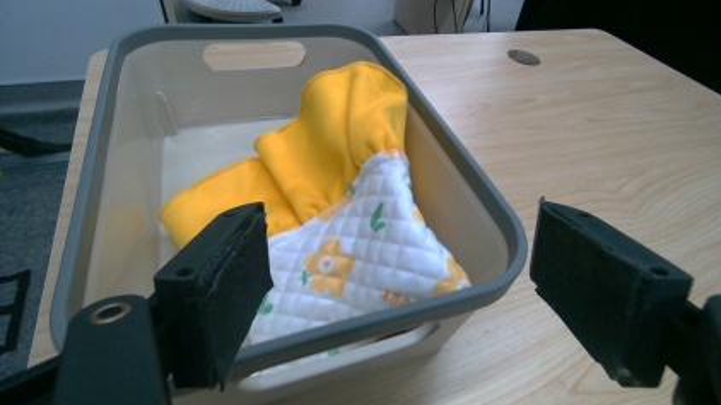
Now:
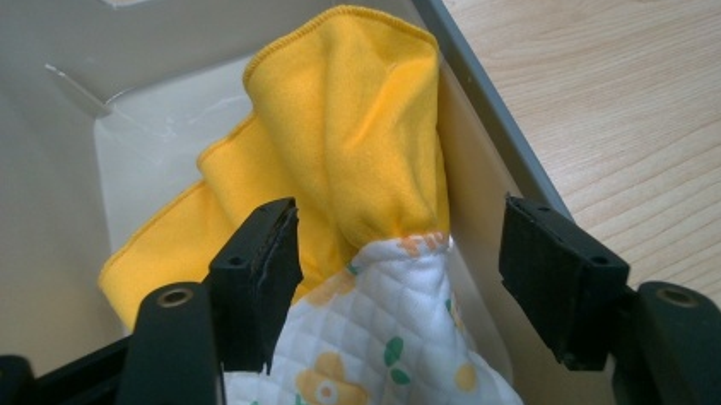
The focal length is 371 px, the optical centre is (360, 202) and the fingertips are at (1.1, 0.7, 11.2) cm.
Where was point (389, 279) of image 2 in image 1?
[377, 175]
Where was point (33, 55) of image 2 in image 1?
[152, 84]
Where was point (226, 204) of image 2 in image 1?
[270, 164]
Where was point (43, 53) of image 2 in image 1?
[160, 84]
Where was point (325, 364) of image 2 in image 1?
[327, 246]
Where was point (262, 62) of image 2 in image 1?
[314, 82]
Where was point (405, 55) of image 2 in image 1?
[390, 91]
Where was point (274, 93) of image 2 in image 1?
[319, 95]
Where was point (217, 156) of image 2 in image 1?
[269, 139]
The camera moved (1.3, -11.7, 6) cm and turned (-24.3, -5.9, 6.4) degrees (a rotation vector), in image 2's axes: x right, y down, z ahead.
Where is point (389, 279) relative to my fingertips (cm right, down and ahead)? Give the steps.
Same point in image 1: (377, 175)
Lens distortion: small
Corrected for the turn = (377, 175) rotated by (24.3, 5.9, -6.4) degrees = (408, -5)
Disparity in y = -5 - 279 = -284 px
Pixels from centre = -5 - 202 = -207 px
Depth = (focal length * move down - pixels from centre * move ahead) / disparity = (371 * (-11.7) - (-207) * 6) / (-284) = (-4340.7 - (-1242)) / (-284) = -3098.7 / (-284) = 10.9 cm
Right of the camera = (x - centre x) * depth / focal length = (389 - 360) * 10.9 / 371 = 0.9 cm
Down from the camera = (y - centre y) * depth / focal length = (279 - 202) * 10.9 / 371 = 2.3 cm
Offset = (right, down, depth) - fingertips = (0.9, 2.3, 10.9) - (1.1, 0.7, 11.2) = (-0.2, 1.6, -0.3) cm
Between the fingers? maybe
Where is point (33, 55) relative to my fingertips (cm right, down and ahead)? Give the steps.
Same point in image 1: (152, 84)
Lens distortion: small
Corrected for the turn = (152, 84) rotated by (24.3, 5.9, -6.4) degrees = (132, -85)
Disparity in y = -85 - 55 = -140 px
Pixels from centre = -85 - 202 = -287 px
Depth = (focal length * move down - pixels from centre * move ahead) / disparity = (371 * (-11.7) - (-287) * 6) / (-140) = (-4340.7 - (-1722)) / (-140) = -2618.7 / (-140) = 18.7 cm
Right of the camera ~ -16.7 cm
Down from the camera ~ -7.5 cm
Offset = (right, down, depth) - fingertips = (-16.7, -7.5, 18.7) - (1.1, 0.7, 11.2) = (-17.8, -8.2, 7.5) cm
Between the fingers? no
